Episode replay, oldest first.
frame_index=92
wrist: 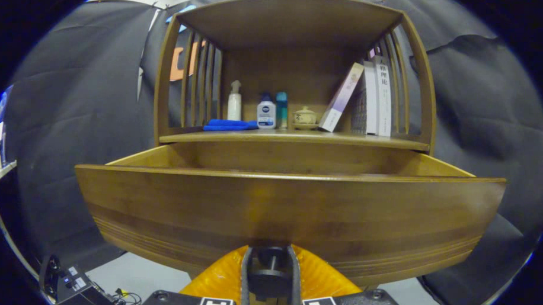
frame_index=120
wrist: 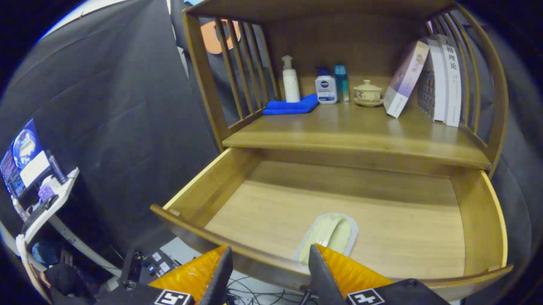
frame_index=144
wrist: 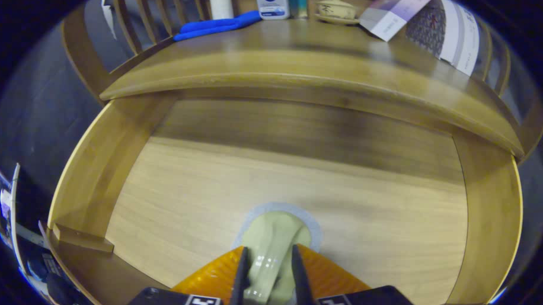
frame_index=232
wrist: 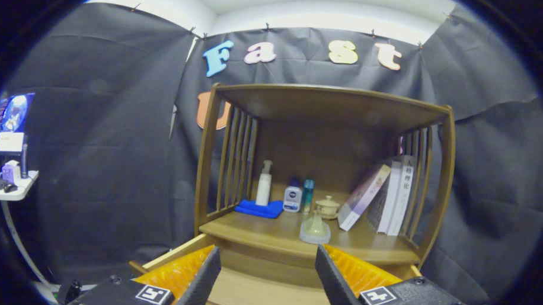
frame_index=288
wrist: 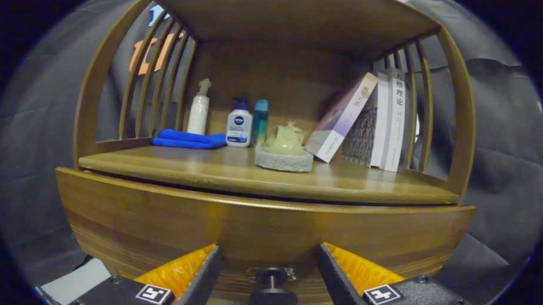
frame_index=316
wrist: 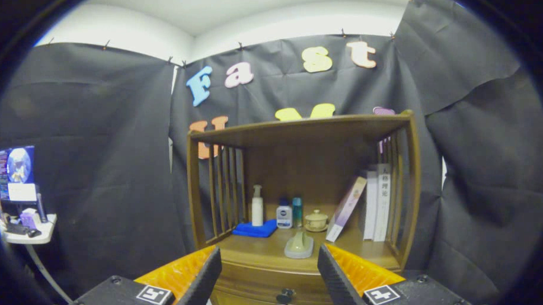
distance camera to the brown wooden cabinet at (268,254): 461 mm.
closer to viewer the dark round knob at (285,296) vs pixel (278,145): The dark round knob at (285,296).
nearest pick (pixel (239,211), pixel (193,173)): Pixel (193,173).
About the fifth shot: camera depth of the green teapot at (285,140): 226 mm.
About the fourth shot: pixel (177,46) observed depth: 1138 mm.
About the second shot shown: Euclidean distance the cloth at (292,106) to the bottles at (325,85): 135 mm.
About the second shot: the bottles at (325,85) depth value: 528 mm.
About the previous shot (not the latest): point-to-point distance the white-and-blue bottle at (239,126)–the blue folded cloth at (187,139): 143 mm.
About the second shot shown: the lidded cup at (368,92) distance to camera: 450 mm.
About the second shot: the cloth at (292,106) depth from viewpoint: 517 mm.
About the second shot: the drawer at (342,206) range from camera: 319 mm.
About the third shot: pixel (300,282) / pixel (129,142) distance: 298 mm.
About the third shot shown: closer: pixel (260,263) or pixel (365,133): Pixel (260,263).
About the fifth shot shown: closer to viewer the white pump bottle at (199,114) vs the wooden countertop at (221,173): The wooden countertop.
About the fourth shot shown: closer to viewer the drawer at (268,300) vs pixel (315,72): The drawer at (268,300).
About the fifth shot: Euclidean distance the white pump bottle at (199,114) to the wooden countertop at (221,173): 347 mm.
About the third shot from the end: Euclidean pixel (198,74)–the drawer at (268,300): 1529 mm.
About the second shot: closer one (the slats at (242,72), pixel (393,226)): Pixel (393,226).
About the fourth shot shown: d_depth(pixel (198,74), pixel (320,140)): 567 mm.
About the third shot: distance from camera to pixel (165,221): 184 mm.
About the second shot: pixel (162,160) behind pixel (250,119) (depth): 560 mm.
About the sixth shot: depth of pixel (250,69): 1261 mm.
